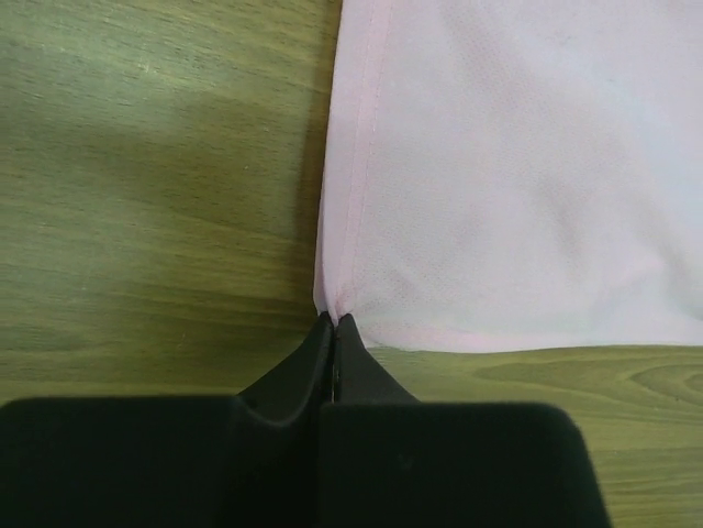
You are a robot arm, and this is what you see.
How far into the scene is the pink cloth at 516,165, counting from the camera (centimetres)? 15.8
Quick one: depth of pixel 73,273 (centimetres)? 12.5
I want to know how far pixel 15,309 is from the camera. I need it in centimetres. 12.3
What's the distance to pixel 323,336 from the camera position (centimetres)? 11.9
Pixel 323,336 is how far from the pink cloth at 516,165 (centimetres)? 9.7
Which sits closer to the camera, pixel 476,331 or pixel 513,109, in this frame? pixel 513,109
